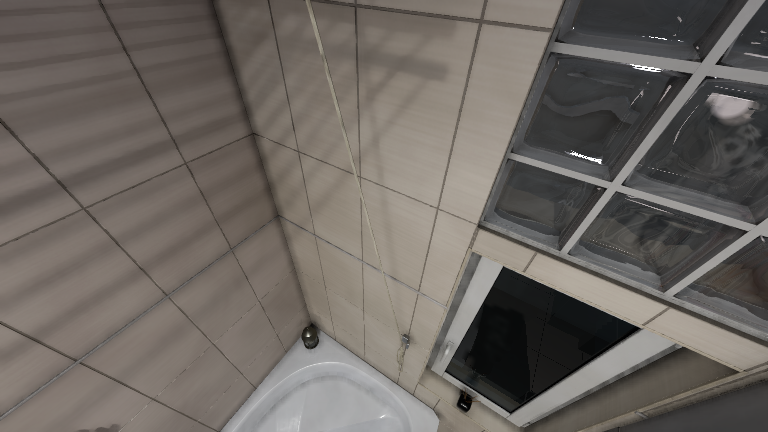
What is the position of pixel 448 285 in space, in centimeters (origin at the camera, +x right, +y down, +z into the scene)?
(21.1, 22.8, 89.3)

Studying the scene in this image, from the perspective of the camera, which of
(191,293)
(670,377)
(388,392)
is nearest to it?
(670,377)

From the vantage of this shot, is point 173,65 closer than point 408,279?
Yes

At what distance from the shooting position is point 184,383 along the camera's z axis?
118.5 centimetres

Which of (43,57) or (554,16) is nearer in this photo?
(554,16)

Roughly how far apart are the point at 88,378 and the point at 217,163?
30.28 inches

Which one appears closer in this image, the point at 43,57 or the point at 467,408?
the point at 43,57

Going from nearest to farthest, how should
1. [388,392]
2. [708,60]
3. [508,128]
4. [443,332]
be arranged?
[708,60]
[508,128]
[443,332]
[388,392]

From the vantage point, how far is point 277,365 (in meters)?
1.802

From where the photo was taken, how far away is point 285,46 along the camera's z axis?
2.274ft

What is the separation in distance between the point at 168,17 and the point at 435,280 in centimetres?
102.8

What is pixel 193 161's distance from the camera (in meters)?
0.857

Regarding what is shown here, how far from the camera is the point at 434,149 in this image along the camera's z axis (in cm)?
63.1

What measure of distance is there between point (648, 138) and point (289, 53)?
77.1 cm

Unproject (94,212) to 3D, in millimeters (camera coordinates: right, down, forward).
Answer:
(-742, -9, 698)

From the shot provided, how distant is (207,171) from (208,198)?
0.099 metres

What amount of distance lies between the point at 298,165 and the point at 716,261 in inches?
40.90

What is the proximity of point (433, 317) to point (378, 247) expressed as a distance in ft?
1.176

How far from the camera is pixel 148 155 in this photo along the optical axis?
2.459 ft

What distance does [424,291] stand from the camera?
3.241ft

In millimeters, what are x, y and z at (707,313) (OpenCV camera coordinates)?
(630, 190, 531)

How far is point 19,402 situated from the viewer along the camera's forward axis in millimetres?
718

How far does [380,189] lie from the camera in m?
0.806
